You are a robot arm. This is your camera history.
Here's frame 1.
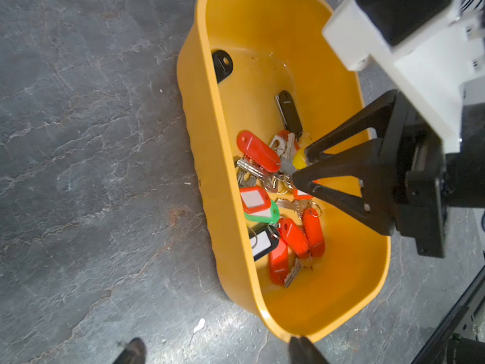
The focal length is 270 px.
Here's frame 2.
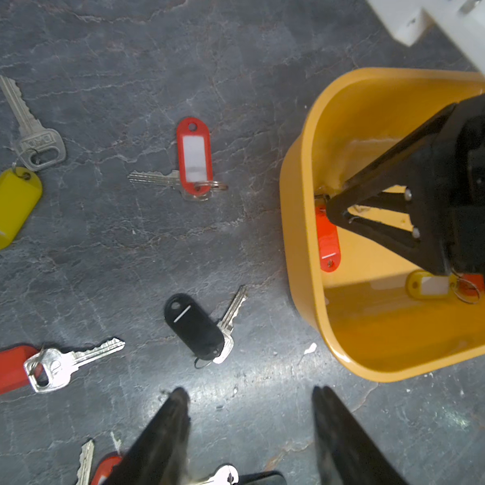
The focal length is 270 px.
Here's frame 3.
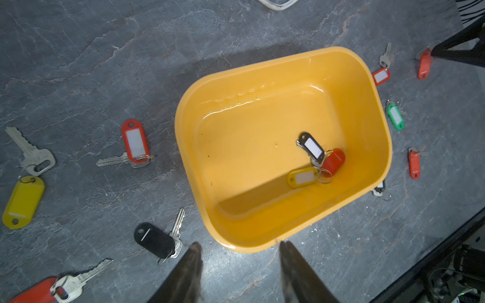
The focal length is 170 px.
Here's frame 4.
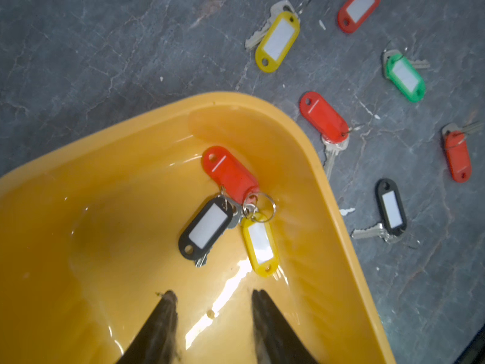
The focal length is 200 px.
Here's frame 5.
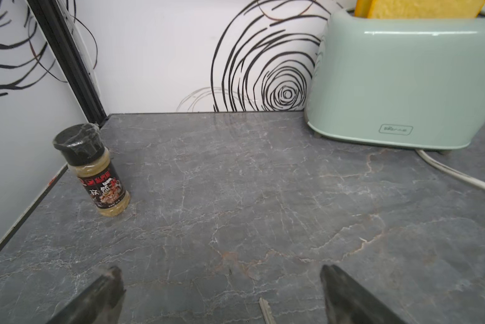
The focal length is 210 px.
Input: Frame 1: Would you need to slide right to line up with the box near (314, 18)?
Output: yep
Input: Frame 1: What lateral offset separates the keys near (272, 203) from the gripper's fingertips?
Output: right by 52 millimeters
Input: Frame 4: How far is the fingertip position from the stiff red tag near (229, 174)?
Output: approximately 80 millimeters
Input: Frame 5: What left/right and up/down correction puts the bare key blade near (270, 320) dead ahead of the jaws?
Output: right by 41 millimeters, then down by 110 millimeters
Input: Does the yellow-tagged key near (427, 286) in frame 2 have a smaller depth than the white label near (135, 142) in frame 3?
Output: nope
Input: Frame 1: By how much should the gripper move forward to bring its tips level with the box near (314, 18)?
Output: approximately 213 millimeters
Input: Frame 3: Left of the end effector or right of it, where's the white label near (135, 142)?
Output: left
